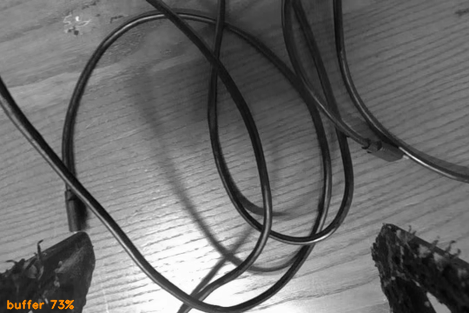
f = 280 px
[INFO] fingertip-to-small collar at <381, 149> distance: 118 millimeters.
